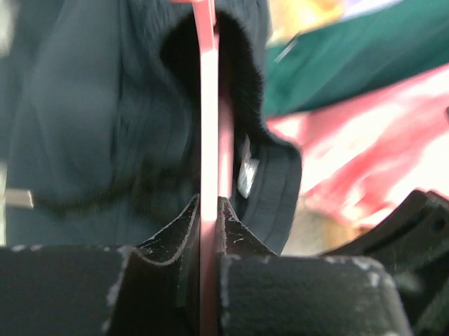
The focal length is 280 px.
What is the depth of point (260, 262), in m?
0.033
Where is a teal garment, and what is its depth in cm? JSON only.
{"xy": [337, 62], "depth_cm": 32.5}
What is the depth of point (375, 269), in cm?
3.4
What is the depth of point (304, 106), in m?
0.368
